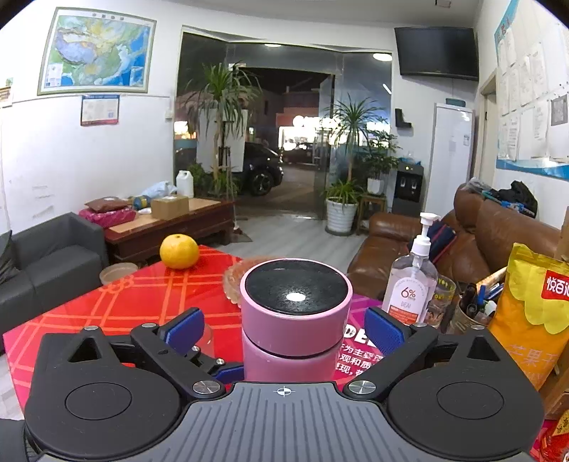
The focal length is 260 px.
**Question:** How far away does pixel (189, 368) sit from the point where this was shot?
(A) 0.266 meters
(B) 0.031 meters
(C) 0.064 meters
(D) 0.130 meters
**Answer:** C

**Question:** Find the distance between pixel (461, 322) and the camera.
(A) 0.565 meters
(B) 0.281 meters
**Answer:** B

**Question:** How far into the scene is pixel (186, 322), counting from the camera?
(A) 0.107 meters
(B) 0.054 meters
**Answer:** A

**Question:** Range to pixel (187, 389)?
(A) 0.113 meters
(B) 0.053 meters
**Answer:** B

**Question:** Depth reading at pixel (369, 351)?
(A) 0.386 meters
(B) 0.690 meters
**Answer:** A

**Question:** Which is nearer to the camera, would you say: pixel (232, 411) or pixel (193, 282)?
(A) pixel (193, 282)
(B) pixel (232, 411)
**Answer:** B

